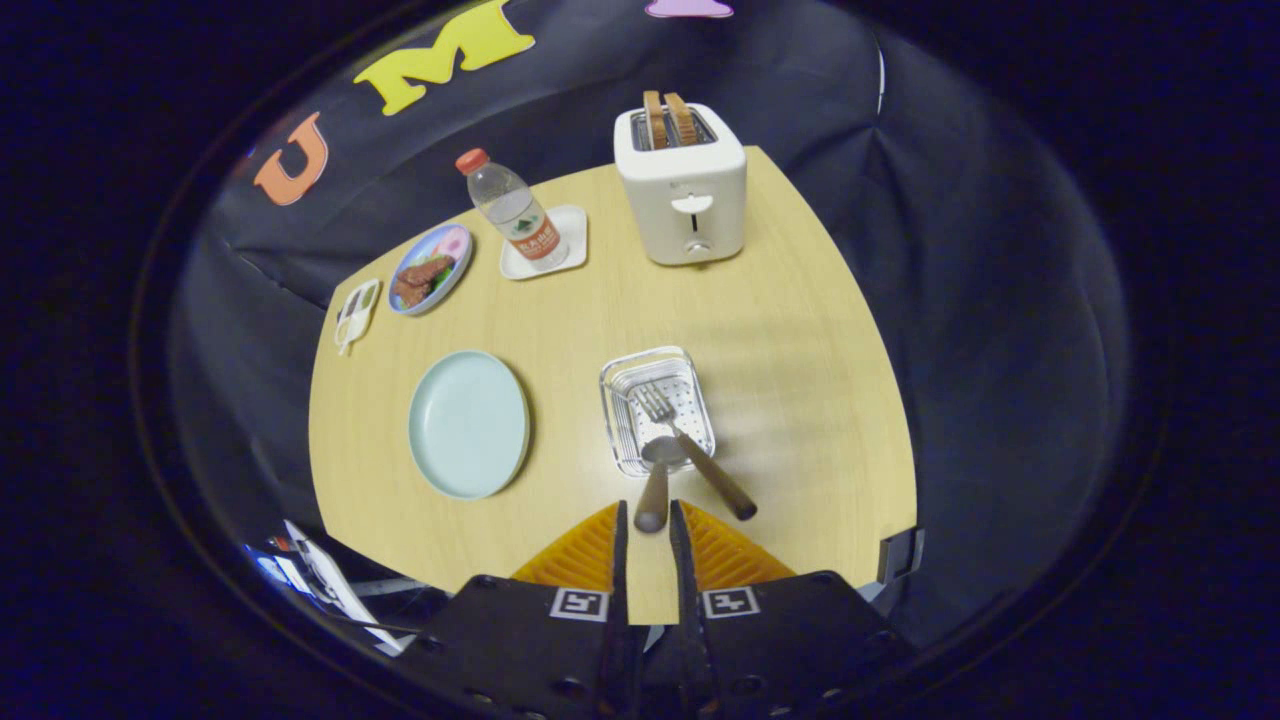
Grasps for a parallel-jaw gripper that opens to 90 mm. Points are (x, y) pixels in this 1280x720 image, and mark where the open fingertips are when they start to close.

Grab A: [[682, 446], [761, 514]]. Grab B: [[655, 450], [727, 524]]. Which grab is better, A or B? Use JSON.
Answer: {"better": "A", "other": "slips"}

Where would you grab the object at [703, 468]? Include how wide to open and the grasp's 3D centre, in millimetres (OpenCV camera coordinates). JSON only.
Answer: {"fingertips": [[685, 512], [758, 456]], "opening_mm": 58, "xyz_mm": [43, 81, 175]}

